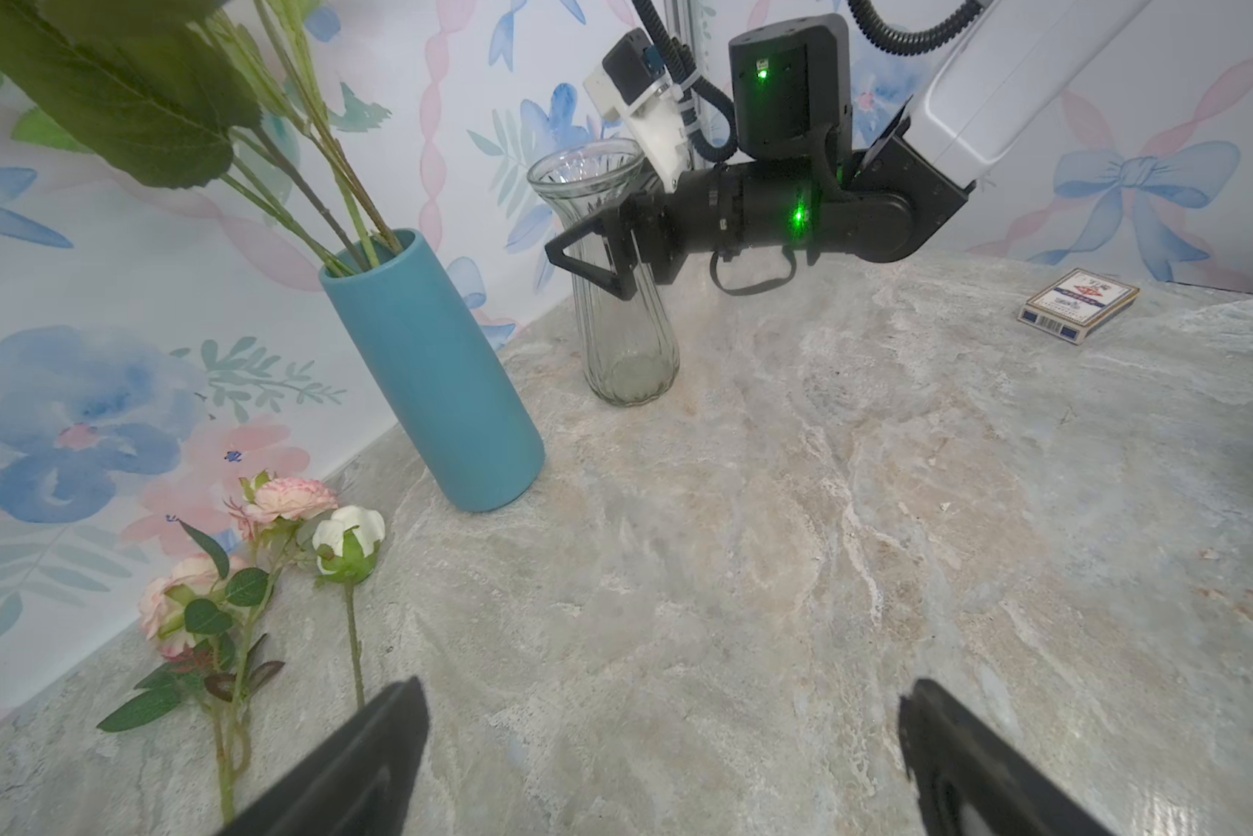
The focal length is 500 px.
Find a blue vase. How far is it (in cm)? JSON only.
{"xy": [414, 331], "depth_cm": 34.5}
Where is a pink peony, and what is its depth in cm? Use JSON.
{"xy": [291, 497], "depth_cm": 42.3}
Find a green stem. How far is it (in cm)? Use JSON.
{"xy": [355, 646], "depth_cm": 38.3}
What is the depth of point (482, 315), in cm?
64.6
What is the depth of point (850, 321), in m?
0.56
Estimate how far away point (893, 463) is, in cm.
41.6
